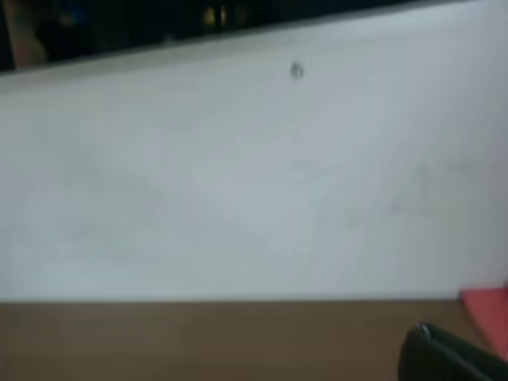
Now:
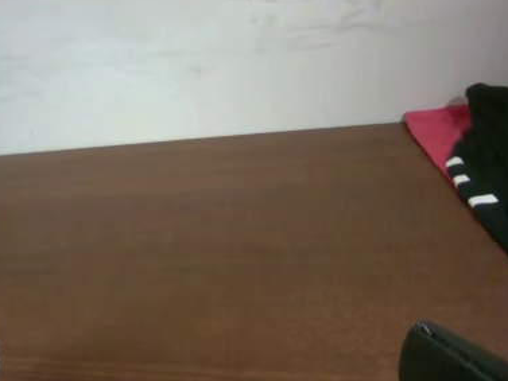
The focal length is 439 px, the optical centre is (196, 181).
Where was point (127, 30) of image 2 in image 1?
[197, 201]
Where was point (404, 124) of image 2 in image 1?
[462, 302]
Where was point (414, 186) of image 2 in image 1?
hidden
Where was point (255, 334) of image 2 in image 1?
out of view
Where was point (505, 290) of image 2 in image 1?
out of view
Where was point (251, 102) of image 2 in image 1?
[307, 270]
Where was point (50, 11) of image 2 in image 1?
[132, 183]
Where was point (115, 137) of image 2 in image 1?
[177, 293]
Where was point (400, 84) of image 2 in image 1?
[453, 262]
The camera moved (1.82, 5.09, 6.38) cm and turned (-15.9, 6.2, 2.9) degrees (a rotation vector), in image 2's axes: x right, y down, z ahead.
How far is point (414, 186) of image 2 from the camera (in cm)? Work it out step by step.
Match in image 1: hidden, so can't triangulate
Depth ≈ 45.1 cm
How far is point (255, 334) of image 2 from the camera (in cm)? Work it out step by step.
Match in image 1: out of view, so can't triangulate
Depth ≈ 31.1 cm
